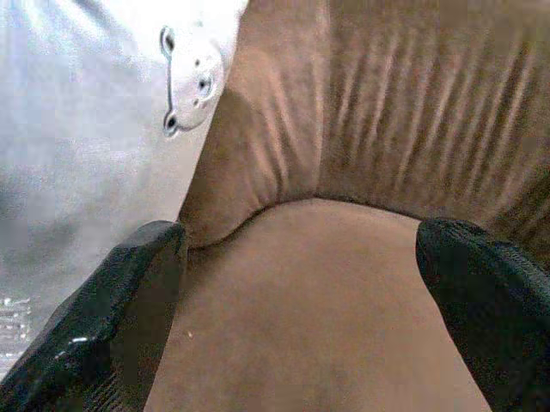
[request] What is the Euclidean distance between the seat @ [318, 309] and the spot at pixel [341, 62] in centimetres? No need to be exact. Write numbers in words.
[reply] Thirty-eight centimetres.
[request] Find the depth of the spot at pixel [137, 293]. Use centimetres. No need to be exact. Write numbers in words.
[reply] Seven centimetres.
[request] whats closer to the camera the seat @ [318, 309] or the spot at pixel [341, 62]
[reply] The seat @ [318, 309].
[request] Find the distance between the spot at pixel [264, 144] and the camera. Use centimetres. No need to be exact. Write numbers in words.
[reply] Fifty-two centimetres.
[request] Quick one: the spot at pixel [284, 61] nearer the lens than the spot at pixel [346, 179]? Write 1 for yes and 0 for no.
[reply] 1
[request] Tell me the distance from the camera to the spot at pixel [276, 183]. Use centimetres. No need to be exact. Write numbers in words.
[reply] Fifty-nine centimetres.
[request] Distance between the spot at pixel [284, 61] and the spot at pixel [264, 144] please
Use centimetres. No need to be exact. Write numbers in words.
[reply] Twelve centimetres.
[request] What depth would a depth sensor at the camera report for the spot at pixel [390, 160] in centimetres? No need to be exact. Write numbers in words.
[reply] Sixty centimetres.
